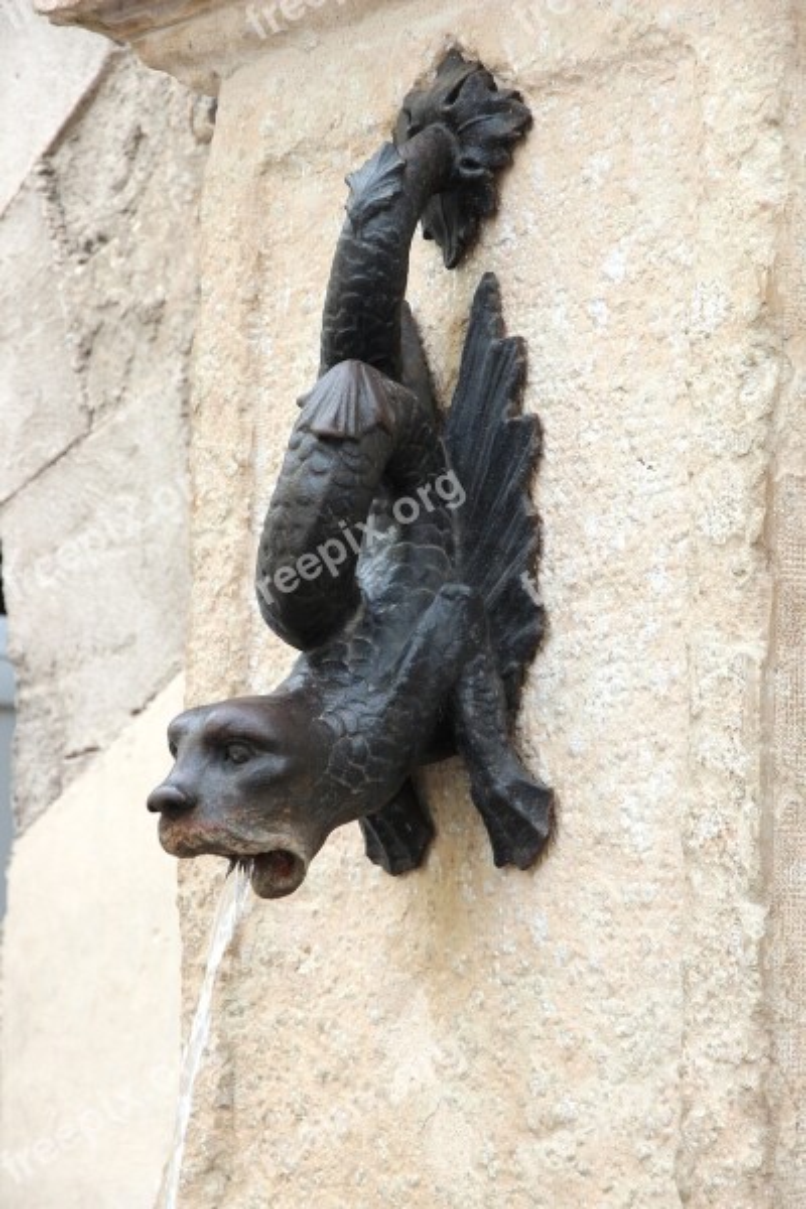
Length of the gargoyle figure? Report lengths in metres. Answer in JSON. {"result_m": 0.58}
